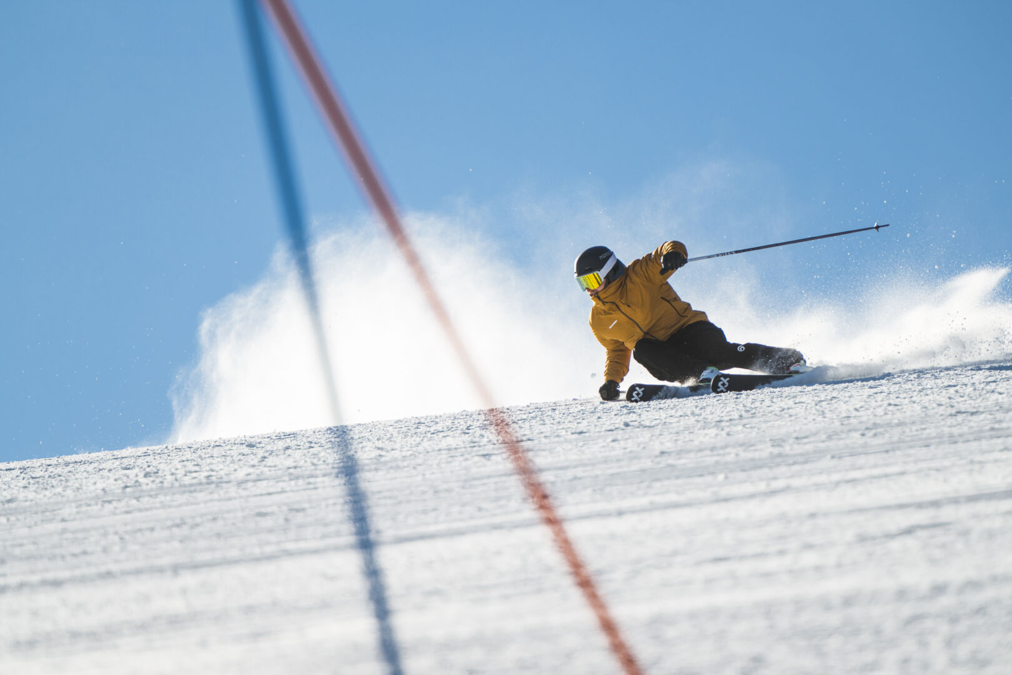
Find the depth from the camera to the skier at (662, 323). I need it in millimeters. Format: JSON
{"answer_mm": 4858}
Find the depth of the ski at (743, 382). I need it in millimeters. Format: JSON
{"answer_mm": 4311}
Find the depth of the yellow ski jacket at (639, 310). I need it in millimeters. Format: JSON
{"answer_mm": 4819}
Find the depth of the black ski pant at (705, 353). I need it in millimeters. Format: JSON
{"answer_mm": 4696}
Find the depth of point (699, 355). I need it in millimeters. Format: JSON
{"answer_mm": 4736}
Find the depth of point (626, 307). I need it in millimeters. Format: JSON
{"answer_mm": 4852}
